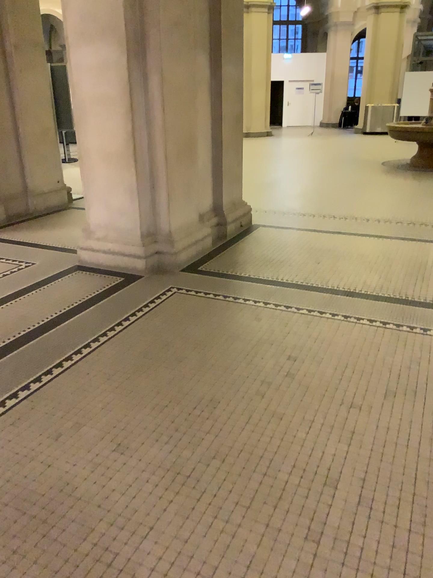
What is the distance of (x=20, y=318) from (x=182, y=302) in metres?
1.10

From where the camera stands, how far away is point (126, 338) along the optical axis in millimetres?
2922

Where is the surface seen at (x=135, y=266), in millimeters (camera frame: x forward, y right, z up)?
(3992, -669, 135)

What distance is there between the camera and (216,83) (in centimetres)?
453

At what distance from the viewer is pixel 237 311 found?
3.28 m

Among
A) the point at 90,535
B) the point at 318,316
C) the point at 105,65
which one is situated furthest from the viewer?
the point at 105,65

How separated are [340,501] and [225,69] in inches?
161

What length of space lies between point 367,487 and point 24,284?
2977mm

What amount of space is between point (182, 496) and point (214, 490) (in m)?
0.12

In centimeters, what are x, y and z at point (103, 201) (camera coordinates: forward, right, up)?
(404, -94, 69)

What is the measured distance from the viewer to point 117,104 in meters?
3.68

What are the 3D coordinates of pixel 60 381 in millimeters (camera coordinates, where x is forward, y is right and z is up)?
(2490, -805, -514)

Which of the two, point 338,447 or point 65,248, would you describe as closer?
point 338,447

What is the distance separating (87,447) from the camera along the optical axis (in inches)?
79.1

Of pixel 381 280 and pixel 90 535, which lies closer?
pixel 90 535

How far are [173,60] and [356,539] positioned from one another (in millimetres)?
3529

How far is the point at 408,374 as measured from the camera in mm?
2502

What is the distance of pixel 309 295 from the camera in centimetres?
350

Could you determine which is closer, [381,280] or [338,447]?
[338,447]

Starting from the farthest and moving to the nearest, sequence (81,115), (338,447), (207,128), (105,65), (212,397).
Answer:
(207,128), (81,115), (105,65), (212,397), (338,447)

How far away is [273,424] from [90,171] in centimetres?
278

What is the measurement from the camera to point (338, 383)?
2434 millimetres

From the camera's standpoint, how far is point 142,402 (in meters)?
2.31
